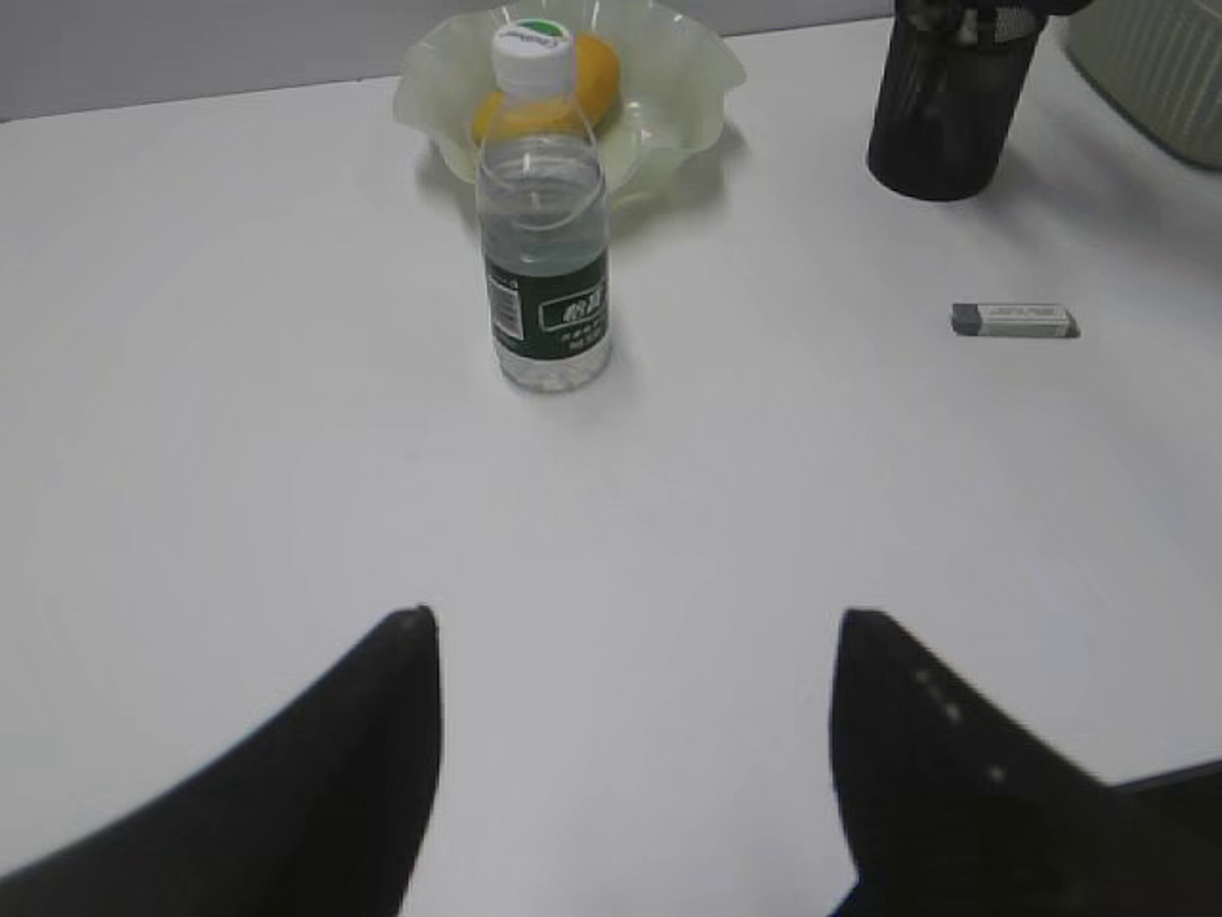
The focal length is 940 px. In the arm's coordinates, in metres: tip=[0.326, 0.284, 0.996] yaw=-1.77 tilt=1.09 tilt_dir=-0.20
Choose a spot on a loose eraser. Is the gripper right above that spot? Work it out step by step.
Loose eraser: at (1014, 319)
Where the gripper would land: below the picture
Error right in the picture: about 0.206 m
Error up in the picture: about 0.313 m
Picture right, in the arm's axes = (cos(yaw), sin(yaw)) = (cos(-1.77), sin(-1.77)) = (-0.198, -0.980)
Picture up, in the arm's axes = (-sin(yaw), cos(yaw)) = (0.980, -0.198)
Move = error right * picture right + error up * picture up = 0.206 * (-0.198, -0.980) + 0.313 * (0.980, -0.198) = (0.266, -0.264) m
New position = tip + move = (0.326, 0.284) + (0.266, -0.264) = (0.592, 0.020) m
Length of the move = sqrt(0.266^2 + (-0.264)^2) = 0.375 m
Lined up (within 0.02 m)? 0.375 >= 0.02, so no
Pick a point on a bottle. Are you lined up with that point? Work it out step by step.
Bottle: at (545, 230)
Where the gripper would land: below the picture
Error right in the picture: about -0.031 m
Error up in the picture: about 0.276 m
Picture right, in the arm's axes = (cos(yaw), sin(yaw)) = (cos(-1.77), sin(-1.77)) = (-0.198, -0.980)
Picture up, in the arm's axes = (-sin(yaw), cos(yaw)) = (0.980, -0.198)
Move = error right * picture right + error up * picture up = -0.031 * (-0.198, -0.980) + 0.276 * (0.980, -0.198) = (0.277, -0.024) m
New position = tip + move = (0.326, 0.284) + (0.277, -0.024) = (0.603, 0.260) m
Length of the move = sqrt(0.277^2 + (-0.024)^2) = 0.278 m
Lined up (within 0.02 m)? 0.278 >= 0.02, so no
